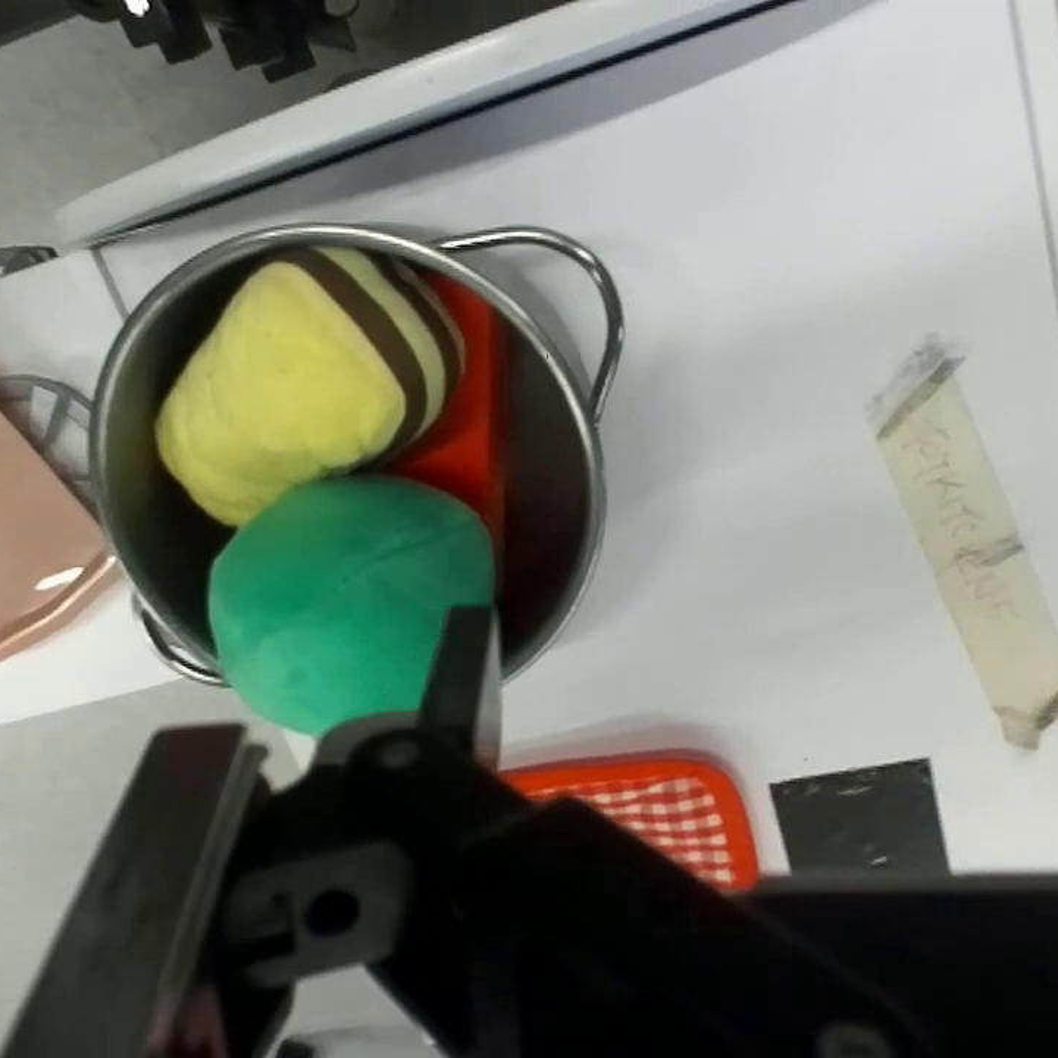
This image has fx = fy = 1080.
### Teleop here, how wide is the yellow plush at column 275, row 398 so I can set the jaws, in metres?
0.047 metres

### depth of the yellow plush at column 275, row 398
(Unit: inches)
9.2 inches

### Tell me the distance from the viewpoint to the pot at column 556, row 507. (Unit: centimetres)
27.3 centimetres

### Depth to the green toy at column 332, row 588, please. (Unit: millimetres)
229 millimetres

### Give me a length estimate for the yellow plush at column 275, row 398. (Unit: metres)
0.079 metres

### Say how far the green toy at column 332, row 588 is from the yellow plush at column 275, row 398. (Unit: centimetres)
4.3 centimetres

